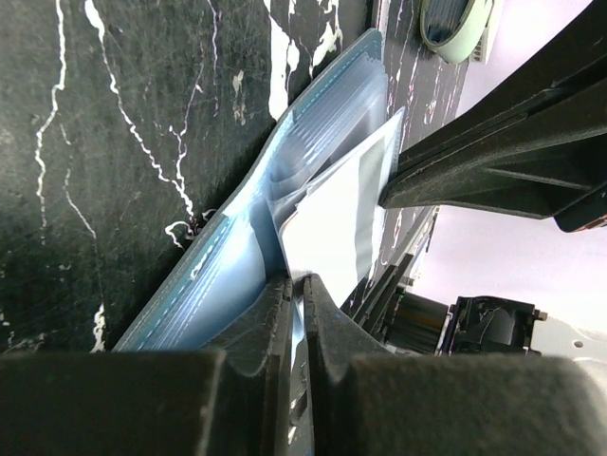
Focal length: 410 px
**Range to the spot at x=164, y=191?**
8.8 cm

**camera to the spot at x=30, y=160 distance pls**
6.0 cm

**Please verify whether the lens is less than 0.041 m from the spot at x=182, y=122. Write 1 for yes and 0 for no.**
0

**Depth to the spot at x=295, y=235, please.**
12.4 cm

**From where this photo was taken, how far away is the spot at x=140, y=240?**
8.6 cm

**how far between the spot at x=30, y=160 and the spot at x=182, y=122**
3.3 cm

